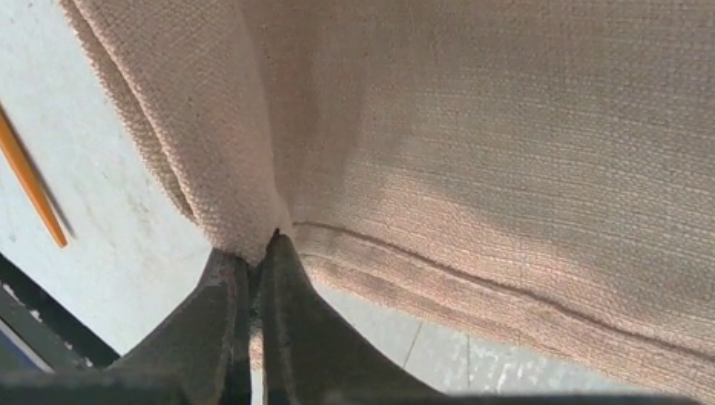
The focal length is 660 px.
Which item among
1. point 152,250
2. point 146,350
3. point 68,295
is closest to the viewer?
point 146,350

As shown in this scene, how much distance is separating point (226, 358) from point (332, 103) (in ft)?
0.30

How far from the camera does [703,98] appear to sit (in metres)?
0.12

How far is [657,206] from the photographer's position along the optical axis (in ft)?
0.43

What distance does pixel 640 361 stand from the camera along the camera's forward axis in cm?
14.9

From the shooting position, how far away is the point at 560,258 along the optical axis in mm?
147

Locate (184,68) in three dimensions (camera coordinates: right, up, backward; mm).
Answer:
(-32, 25, -118)

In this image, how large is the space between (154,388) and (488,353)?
0.15 m

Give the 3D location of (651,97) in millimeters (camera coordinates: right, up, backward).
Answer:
(50, 18, -121)

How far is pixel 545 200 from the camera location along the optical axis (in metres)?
0.14

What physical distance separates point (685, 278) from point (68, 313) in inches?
11.80

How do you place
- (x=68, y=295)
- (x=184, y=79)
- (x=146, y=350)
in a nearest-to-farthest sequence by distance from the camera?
(x=146, y=350)
(x=184, y=79)
(x=68, y=295)

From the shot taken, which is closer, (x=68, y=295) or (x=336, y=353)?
(x=336, y=353)

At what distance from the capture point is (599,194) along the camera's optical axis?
135 millimetres

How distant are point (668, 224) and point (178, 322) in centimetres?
9.2

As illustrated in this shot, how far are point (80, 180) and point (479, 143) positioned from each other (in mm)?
181

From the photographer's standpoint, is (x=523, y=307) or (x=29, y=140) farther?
(x=29, y=140)

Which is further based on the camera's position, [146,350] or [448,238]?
[448,238]

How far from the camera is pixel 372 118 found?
0.16 metres

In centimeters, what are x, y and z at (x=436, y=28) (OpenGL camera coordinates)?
(1.5, 3.5, -13.5)

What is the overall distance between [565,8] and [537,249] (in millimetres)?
53

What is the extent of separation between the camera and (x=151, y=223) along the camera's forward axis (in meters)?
0.24

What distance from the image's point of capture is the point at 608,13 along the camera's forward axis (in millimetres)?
116
